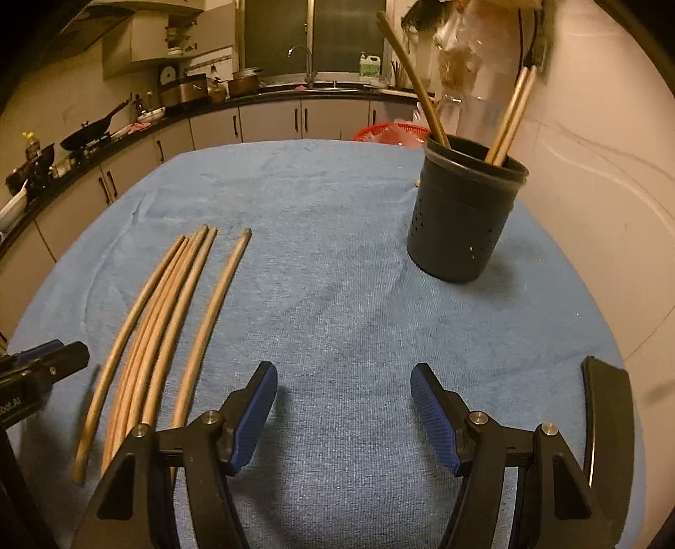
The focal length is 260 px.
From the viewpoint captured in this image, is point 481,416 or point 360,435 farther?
point 360,435

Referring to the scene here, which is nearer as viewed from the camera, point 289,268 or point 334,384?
point 334,384

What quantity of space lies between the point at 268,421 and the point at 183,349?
0.073m

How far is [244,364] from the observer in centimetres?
13.9

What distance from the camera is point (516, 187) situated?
129 millimetres

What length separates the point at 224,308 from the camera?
0.541 ft

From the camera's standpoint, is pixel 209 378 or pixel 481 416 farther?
pixel 209 378

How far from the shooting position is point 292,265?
19.6 centimetres

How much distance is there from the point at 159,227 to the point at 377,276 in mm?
247

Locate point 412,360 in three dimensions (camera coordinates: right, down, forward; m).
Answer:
(0.042, 0.036, 0.146)

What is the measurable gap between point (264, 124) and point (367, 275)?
145.5 cm

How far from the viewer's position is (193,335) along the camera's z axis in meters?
0.149

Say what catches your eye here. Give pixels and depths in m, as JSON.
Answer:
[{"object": "chopsticks", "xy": [156, 325], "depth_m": 0.147}, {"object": "holder", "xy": [462, 220], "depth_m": 0.155}]

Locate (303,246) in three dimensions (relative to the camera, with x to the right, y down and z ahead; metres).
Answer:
(-0.032, -0.043, 0.213)

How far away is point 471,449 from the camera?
6.3 cm

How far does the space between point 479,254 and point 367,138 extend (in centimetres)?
62.8

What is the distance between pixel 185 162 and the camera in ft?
1.323

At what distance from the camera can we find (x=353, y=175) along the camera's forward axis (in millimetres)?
329
